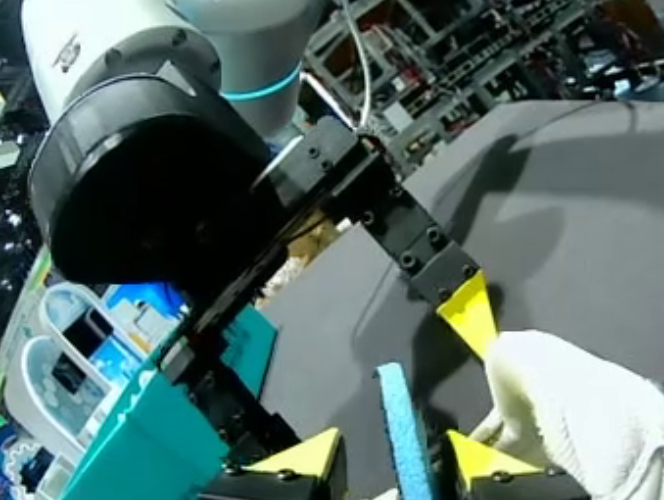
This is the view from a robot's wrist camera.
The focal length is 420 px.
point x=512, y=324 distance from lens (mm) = 273
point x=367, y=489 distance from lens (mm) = 252
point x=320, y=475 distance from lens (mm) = 86
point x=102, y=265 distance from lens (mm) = 122
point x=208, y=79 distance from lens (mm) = 201
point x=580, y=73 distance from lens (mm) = 1991
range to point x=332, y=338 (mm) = 511
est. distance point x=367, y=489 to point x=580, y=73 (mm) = 2563
